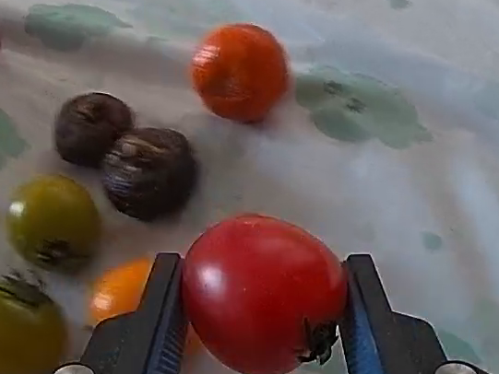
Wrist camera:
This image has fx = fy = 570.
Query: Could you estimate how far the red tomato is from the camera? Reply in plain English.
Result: About 3.9 inches.
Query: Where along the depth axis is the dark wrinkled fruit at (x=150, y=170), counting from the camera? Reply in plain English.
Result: 8.3 inches or so.
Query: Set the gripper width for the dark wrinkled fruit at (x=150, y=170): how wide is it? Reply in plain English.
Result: I'd put it at 1.5 inches.
